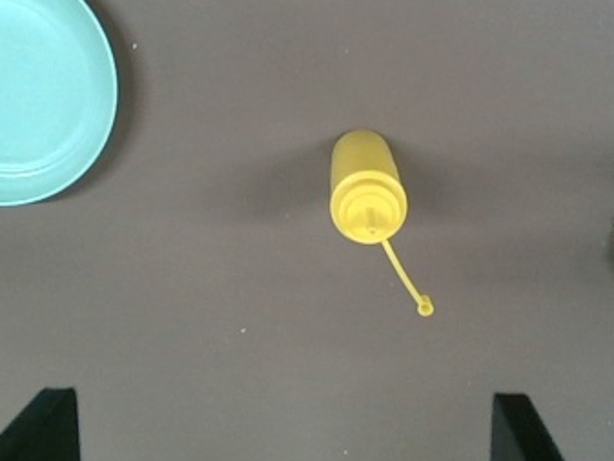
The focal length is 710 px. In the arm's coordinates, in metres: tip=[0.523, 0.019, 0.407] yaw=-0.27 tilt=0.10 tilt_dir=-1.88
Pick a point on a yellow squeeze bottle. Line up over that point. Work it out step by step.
Yellow squeeze bottle: at (367, 195)
Where the gripper would land: (321, 116)
Error right in the picture ≈ 0.030 m
Error up in the picture ≈ -0.024 m
Picture right, in the arm's axes = (cos(yaw), sin(yaw)) = (cos(-0.27), sin(-0.27)) = (0.964, -0.267)
Picture up, in the arm's axes = (-sin(yaw), cos(yaw)) = (0.267, 0.964)
Move = error right · picture right + error up · picture up = 0.030 · (0.964, -0.267) + (-0.024) · (0.267, 0.964) = (0.023, -0.031) m
Goal = tip + move = (0.523, 0.019) + (0.023, -0.031) = (0.546, -0.012) m
Distance to move = √(0.023² + (-0.031)²) = 0.039 m
Lined up to begin with (within 0.02 m)? 0.039 ≥ 0.02, so no
